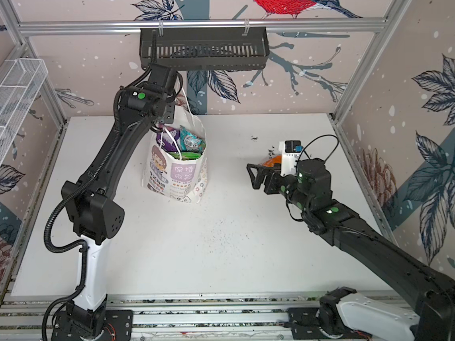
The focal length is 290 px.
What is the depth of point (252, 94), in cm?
119.9
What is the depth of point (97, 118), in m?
1.231
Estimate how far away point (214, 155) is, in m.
1.101
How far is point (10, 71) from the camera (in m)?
0.869
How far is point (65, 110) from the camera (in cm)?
123.9
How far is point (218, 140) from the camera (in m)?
1.166
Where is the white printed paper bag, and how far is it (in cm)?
(183, 181), 84.5 cm
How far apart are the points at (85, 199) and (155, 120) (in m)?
0.215
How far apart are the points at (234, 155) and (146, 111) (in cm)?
58.9
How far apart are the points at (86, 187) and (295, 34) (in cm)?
86.5
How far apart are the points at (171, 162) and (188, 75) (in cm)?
46.6
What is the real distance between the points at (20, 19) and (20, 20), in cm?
0.5
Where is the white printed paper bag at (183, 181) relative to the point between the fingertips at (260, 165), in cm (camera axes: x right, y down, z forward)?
-22.1, 4.6, 1.4
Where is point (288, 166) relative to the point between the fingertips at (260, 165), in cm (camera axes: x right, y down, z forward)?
4.4, -0.6, -10.2
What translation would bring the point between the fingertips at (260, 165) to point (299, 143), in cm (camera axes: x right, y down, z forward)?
6.7, -6.4, -10.9
